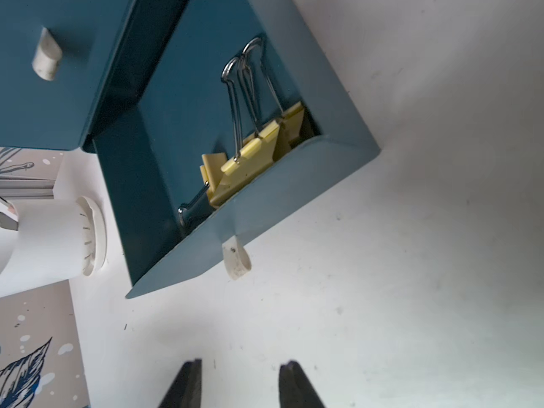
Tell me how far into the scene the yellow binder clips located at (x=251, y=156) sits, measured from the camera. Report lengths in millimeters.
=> 169 mm.
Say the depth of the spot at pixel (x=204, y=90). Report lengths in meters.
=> 0.224 m.
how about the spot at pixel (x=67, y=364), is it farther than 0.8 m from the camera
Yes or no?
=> No.
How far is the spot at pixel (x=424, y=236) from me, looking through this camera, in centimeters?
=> 14.1 cm.
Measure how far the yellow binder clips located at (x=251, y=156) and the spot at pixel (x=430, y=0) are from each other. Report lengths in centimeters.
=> 10.5 cm.
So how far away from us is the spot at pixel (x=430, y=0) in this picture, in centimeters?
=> 13.8 cm.
